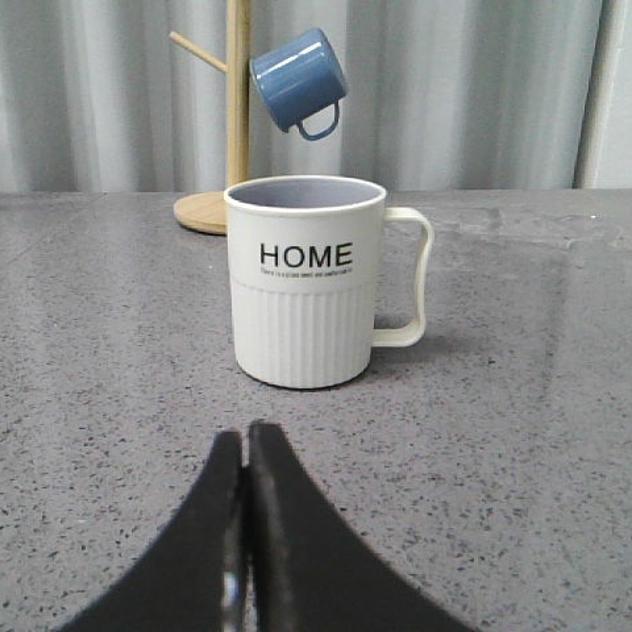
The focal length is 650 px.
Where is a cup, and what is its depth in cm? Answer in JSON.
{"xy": [306, 233], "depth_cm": 30.0}
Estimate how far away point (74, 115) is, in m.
0.784
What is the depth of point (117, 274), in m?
0.508
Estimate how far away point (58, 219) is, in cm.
67.1
